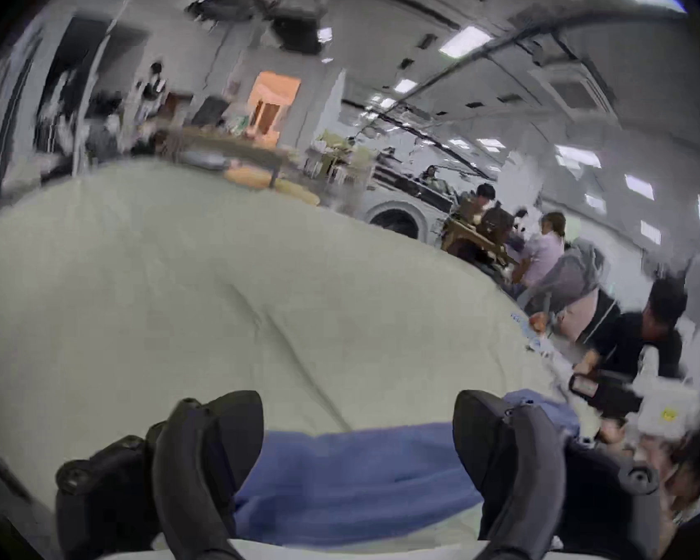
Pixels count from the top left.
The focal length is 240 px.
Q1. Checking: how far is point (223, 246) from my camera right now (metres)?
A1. approximately 0.408 m

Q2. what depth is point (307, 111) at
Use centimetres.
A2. approximately 478.6 cm

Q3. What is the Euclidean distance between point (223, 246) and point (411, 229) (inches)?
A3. approximately 50.6 in

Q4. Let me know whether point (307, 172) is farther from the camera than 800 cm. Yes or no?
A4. no

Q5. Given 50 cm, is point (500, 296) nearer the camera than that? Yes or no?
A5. no

